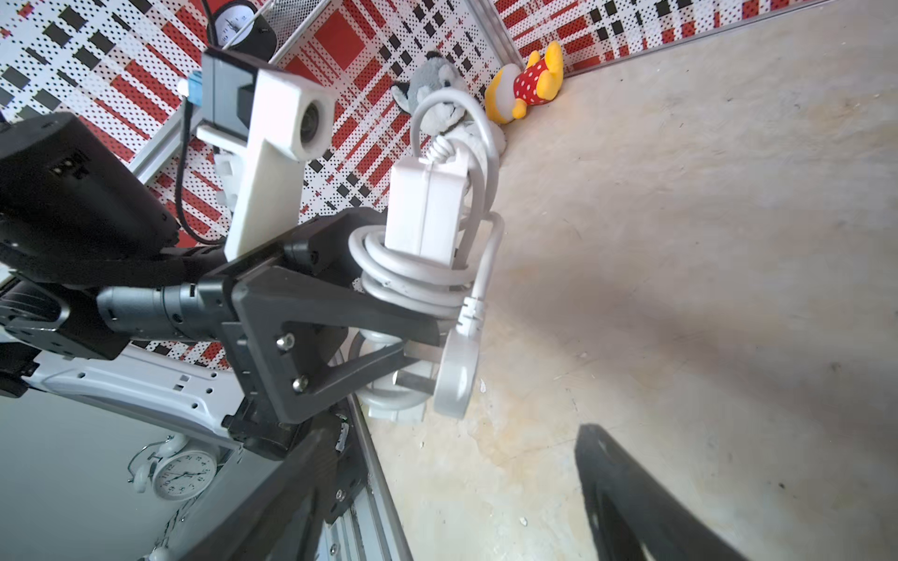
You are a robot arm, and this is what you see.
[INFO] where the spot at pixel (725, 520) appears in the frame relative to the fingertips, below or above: below
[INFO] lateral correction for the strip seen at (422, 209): left
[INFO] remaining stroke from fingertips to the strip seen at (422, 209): 6.4 cm
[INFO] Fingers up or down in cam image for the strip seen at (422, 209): up
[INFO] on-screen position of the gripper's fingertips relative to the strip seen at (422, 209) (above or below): below
